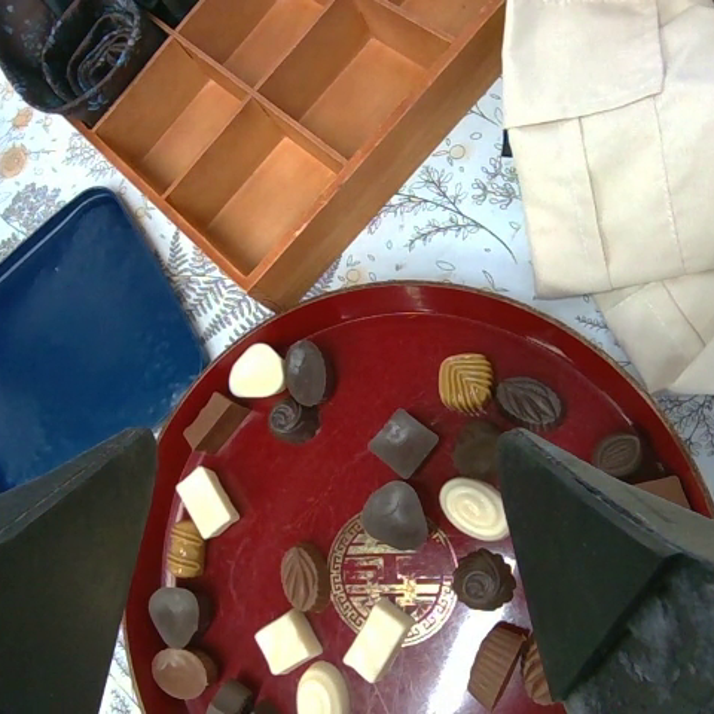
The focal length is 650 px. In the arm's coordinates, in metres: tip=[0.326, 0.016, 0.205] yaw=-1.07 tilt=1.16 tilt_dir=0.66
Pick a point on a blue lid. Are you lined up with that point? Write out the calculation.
Blue lid: pixel (70, 350)
Spot straight below the gripper: (461, 490)
Gap right in the picture: about -0.265 m
Gap up in the picture: about 0.104 m
Picture right, in the arm's axes = (cos(yaw), sin(yaw)) = (cos(-1.07), sin(-1.07)) = (0.480, -0.877)
Picture up, in the arm's axes = (-sin(yaw), cos(yaw)) = (0.877, 0.480)
Move = gap right * picture right + gap up * picture up = -0.265 * (0.480, -0.877) + 0.104 * (0.877, 0.480) = (-0.036, 0.282) m
Goal = tip + move = (0.326, 0.016) + (-0.036, 0.282) = (0.290, 0.298) m
Distance to move = sqrt((-0.036)^2 + 0.282^2) = 0.284 m
Lined up (within 0.02 m)? 0.284 >= 0.02, so no
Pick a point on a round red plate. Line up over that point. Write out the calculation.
Round red plate: pixel (386, 327)
Spot straight below the gripper: (461, 490)
Gap right in the picture: about -0.038 m
Gap up in the picture: about 0.091 m
Picture right, in the arm's axes = (cos(yaw), sin(yaw)) = (cos(-1.07), sin(-1.07)) = (0.480, -0.877)
Picture up, in the arm's axes = (-sin(yaw), cos(yaw)) = (0.877, 0.480)
Move = gap right * picture right + gap up * picture up = -0.038 * (0.480, -0.877) + 0.091 * (0.877, 0.480) = (0.062, 0.077) m
Goal = tip + move = (0.326, 0.016) + (0.062, 0.077) = (0.388, 0.093) m
Distance to move = sqrt(0.062^2 + 0.077^2) = 0.099 m
Already lined up (within 0.02 m)? 0.099 >= 0.02, so no
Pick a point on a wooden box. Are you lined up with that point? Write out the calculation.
Wooden box: pixel (298, 97)
Spot straight below the gripper: (461, 490)
Gap right in the picture: about -0.085 m
Gap up in the picture: about 0.244 m
Picture right, in the arm's axes = (cos(yaw), sin(yaw)) = (cos(-1.07), sin(-1.07)) = (0.480, -0.877)
Picture up, in the arm's axes = (-sin(yaw), cos(yaw)) = (0.877, 0.480)
Move = gap right * picture right + gap up * picture up = -0.085 * (0.480, -0.877) + 0.244 * (0.877, 0.480) = (0.173, 0.192) m
Goal = tip + move = (0.326, 0.016) + (0.173, 0.192) = (0.499, 0.208) m
Distance to move = sqrt(0.173^2 + 0.192^2) = 0.258 m
Lined up (within 0.02 m)? 0.258 >= 0.02, so no
